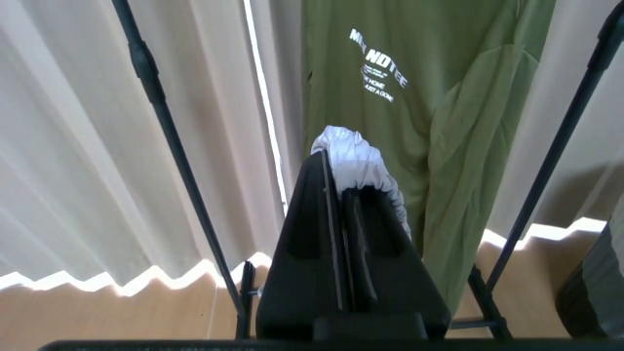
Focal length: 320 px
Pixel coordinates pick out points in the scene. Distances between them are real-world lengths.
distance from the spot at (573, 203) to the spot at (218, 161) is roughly 111.3 centimeters
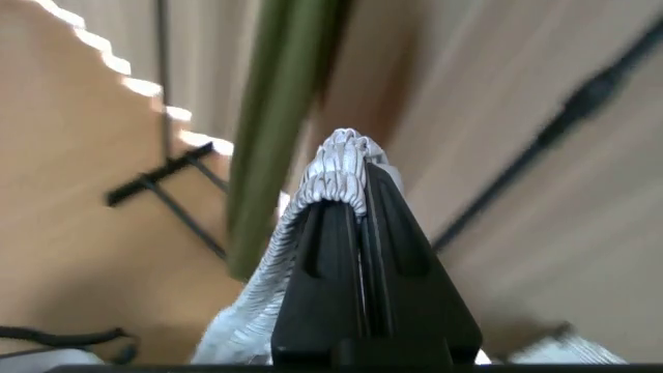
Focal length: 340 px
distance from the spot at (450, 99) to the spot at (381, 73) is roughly 14.0 centimeters
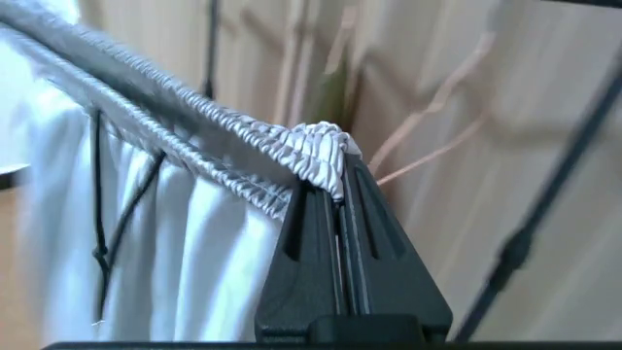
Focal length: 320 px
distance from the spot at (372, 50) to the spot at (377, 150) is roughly 20.9 centimeters
